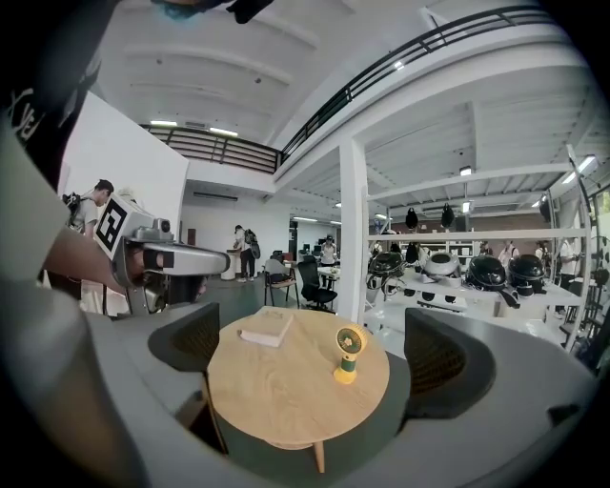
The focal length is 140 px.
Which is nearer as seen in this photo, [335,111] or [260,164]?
[335,111]

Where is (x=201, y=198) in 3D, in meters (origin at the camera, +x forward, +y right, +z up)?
(3.552, -2.929, 1.187)

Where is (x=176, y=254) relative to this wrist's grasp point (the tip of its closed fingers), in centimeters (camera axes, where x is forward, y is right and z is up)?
(3.3, -14.4, 3.7)

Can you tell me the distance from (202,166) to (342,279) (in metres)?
3.57

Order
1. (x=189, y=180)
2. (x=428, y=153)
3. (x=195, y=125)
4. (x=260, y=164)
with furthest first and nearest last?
(x=195, y=125), (x=260, y=164), (x=189, y=180), (x=428, y=153)

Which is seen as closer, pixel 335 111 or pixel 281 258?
pixel 335 111

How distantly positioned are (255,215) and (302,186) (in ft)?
5.84

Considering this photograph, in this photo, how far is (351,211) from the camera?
4.920ft

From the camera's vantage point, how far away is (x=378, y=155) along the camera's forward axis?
2125mm

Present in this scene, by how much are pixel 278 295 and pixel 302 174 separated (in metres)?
2.52

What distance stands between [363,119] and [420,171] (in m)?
1.92

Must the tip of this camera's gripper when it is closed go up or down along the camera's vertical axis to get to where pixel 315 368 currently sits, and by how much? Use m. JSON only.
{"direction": "down", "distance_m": 0.311}

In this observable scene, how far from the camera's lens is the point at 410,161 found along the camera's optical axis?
2087 millimetres

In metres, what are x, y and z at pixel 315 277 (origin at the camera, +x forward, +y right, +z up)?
(2.625, 0.190, -0.689)

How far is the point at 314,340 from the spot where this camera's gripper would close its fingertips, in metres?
0.48

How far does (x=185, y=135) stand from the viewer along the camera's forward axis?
7.915 feet

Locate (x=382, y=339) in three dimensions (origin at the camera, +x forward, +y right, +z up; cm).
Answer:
(137.3, 90.1, -115.0)

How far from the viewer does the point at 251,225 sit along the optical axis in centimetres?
434.0

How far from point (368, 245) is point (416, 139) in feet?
5.81

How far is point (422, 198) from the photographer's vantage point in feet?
4.17

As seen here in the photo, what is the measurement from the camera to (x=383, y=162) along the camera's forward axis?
229.4 cm

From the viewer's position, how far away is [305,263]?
2.74 m

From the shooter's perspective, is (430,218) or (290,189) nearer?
(290,189)

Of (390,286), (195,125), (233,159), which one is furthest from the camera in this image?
(195,125)

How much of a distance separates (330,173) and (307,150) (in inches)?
34.02

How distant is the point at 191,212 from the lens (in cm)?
340.8

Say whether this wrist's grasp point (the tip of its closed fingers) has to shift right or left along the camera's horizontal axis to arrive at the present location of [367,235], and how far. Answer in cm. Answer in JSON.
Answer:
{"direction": "right", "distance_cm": 66.1}
